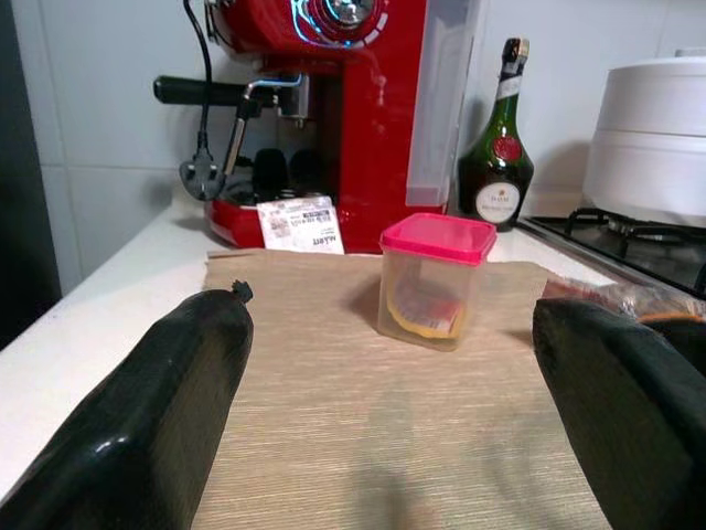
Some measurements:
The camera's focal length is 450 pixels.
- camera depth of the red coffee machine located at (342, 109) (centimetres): 41
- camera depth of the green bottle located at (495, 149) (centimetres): 56
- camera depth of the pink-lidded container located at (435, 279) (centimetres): 26
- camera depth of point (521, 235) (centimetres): 58
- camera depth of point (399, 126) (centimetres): 42
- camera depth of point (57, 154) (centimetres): 55
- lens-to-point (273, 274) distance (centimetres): 36
